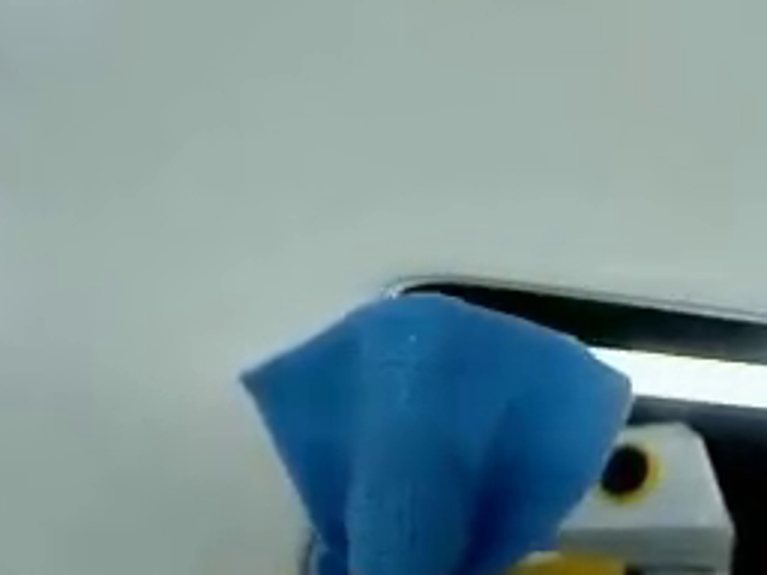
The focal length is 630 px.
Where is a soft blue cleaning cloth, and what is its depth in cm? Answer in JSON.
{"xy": [441, 423], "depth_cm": 10.3}
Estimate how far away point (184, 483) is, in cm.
16.5
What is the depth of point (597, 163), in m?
0.146
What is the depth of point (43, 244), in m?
0.217
